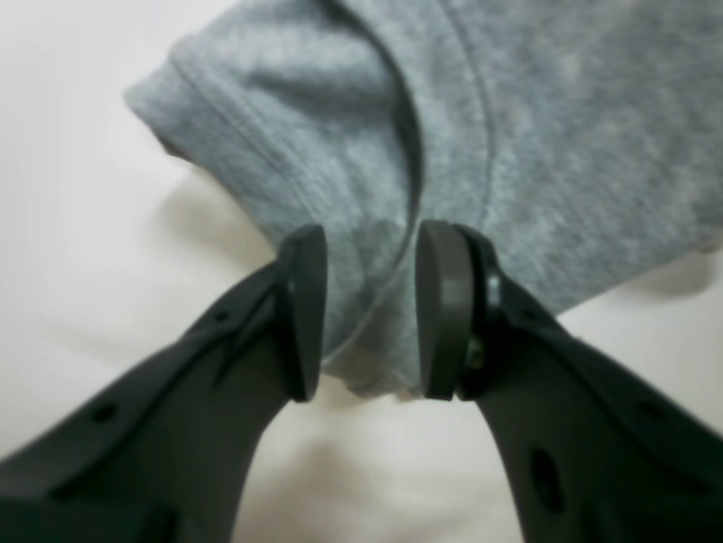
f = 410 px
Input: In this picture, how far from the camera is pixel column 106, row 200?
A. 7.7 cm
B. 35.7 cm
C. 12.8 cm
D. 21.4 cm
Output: D
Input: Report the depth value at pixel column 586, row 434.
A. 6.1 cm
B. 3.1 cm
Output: A
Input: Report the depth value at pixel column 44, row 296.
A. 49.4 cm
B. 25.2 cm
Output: B
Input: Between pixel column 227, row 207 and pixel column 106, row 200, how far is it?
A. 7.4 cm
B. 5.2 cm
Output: A
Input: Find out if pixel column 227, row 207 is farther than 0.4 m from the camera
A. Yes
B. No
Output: B
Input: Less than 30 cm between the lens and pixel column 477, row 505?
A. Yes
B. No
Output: A
